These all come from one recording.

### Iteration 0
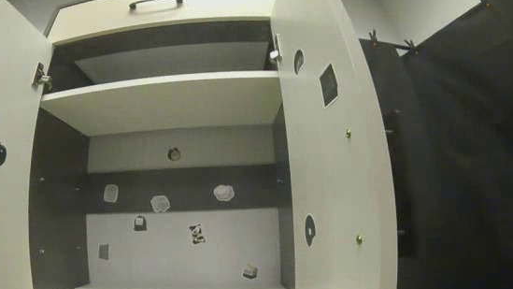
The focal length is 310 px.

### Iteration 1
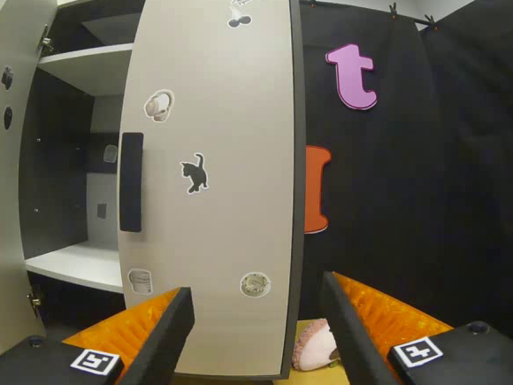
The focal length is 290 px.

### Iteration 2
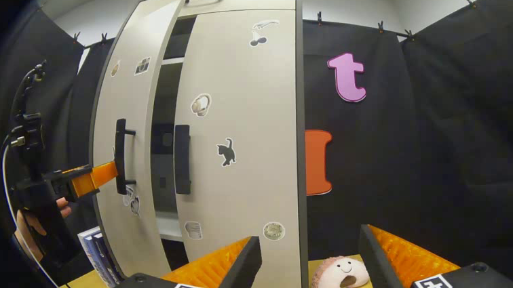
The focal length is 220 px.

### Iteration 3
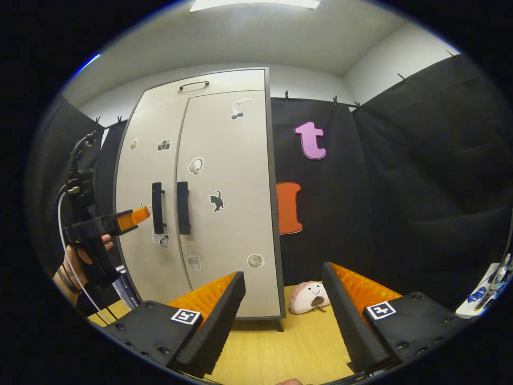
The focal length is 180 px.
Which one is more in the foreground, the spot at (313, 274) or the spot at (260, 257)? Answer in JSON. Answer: {"value": "spot at (260, 257)"}
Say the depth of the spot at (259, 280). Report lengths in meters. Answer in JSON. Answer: {"value_m": 0.393}
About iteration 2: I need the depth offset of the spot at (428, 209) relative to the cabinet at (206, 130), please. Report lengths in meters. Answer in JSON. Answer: {"value_m": 0.345}
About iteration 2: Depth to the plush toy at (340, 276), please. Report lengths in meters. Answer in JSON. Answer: {"value_m": 0.574}
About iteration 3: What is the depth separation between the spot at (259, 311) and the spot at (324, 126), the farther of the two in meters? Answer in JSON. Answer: {"value_m": 0.624}
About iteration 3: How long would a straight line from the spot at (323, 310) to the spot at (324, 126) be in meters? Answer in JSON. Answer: {"value_m": 1.256}
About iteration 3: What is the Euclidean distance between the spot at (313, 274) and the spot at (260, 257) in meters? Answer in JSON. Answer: {"value_m": 0.754}
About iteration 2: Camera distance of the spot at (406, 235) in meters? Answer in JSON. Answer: {"value_m": 0.840}
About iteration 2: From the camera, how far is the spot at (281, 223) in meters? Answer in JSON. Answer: {"value_m": 0.395}
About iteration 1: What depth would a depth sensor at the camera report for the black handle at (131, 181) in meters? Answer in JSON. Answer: {"value_m": 0.337}
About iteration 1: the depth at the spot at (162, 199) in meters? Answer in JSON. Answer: {"value_m": 0.369}
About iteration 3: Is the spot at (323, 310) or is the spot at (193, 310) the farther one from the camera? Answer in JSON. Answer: {"value": "spot at (323, 310)"}
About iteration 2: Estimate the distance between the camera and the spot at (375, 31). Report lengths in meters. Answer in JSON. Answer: {"value_m": 0.953}
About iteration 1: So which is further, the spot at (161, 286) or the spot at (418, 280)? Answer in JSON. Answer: {"value": "spot at (418, 280)"}
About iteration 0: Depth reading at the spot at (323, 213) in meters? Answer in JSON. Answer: {"value_m": 0.333}
